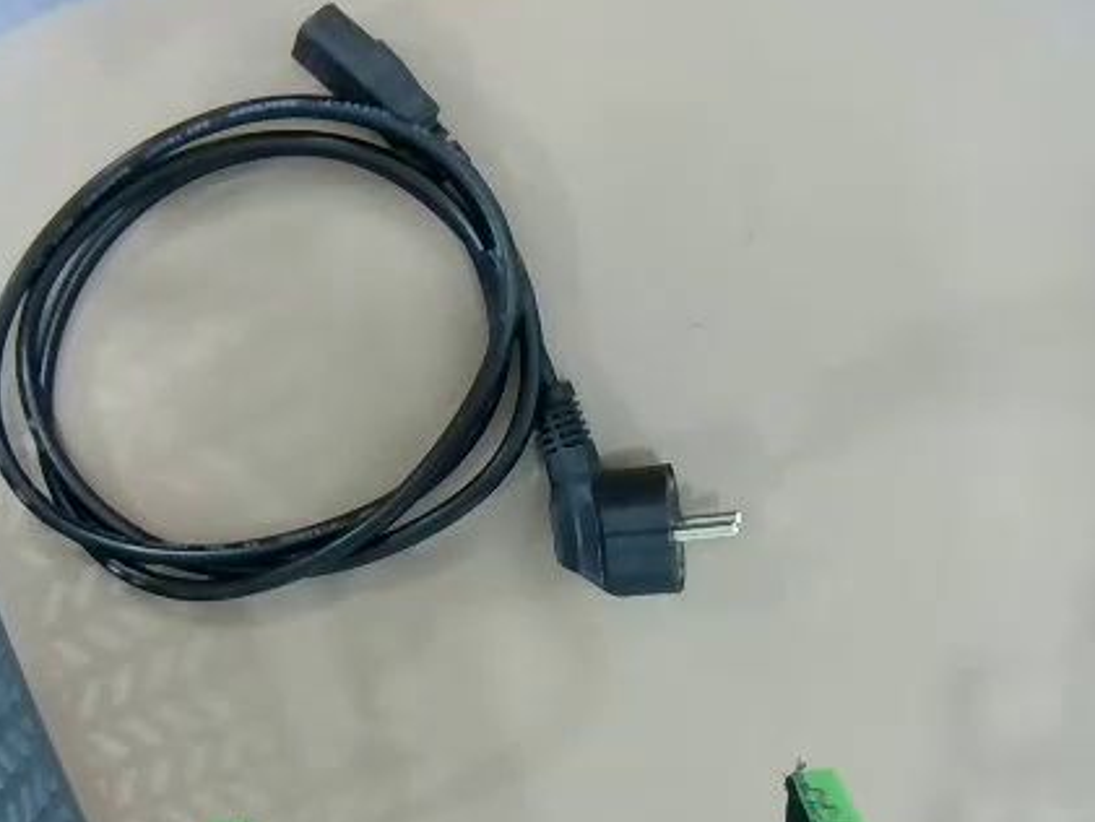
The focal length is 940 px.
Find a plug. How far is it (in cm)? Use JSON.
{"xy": [620, 524], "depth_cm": 25.7}
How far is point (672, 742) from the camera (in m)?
0.306
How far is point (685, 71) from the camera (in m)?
0.260
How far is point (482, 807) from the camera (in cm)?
30.5
